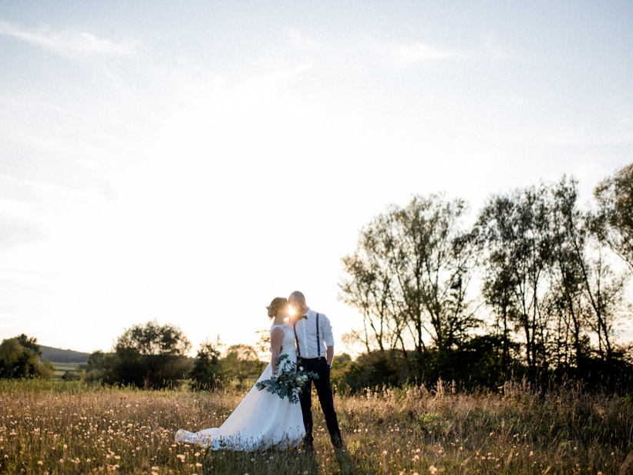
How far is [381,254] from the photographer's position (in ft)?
106

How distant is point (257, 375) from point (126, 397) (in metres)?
14.2

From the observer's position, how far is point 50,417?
8.44 m

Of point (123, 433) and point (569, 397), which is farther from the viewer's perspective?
point (569, 397)

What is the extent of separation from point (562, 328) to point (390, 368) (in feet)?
41.2

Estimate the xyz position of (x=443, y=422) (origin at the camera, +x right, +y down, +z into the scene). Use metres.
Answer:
(2.69, 3.92, 9.50)

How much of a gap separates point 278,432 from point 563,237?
2852 cm

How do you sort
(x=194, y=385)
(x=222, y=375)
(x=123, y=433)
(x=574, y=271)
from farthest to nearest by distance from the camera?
1. (x=574, y=271)
2. (x=222, y=375)
3. (x=194, y=385)
4. (x=123, y=433)

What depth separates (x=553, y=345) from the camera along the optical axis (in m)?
28.6

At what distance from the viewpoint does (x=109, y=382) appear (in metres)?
33.1

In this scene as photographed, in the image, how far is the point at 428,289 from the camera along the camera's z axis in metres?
30.3

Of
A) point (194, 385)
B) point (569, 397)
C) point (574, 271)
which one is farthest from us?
point (574, 271)

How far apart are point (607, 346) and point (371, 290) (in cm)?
1441

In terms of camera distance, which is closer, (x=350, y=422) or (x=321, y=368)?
(x=321, y=368)

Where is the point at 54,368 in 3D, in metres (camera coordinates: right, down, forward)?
(-30.17, 15.06, 49.99)

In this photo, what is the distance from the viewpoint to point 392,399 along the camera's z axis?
11095 mm

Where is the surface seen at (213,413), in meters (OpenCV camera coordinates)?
(-2.24, 3.82, 9.53)

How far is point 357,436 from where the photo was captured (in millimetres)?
8077

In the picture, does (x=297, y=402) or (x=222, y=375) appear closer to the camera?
(x=297, y=402)

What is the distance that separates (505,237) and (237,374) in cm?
2009

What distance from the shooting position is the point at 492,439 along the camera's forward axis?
8.22 m

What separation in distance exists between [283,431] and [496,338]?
2094 centimetres

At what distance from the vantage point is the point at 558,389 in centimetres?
1259
